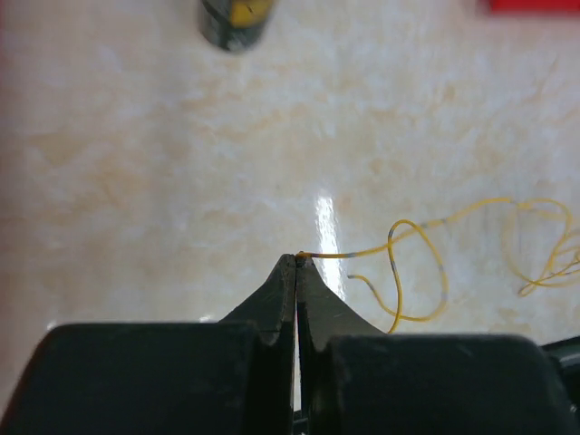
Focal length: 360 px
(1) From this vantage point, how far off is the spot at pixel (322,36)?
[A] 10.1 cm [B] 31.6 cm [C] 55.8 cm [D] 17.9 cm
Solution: [B] 31.6 cm
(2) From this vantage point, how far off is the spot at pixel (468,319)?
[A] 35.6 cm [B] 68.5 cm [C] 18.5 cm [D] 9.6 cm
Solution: [A] 35.6 cm
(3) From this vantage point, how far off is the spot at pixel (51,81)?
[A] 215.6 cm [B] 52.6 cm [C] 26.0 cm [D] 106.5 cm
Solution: [C] 26.0 cm
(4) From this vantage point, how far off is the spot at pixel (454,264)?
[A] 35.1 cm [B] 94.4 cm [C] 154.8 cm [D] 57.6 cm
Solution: [A] 35.1 cm
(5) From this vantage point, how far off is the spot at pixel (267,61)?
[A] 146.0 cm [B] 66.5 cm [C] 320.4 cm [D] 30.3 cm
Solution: [D] 30.3 cm
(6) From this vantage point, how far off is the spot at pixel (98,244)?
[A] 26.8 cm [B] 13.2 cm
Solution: [A] 26.8 cm
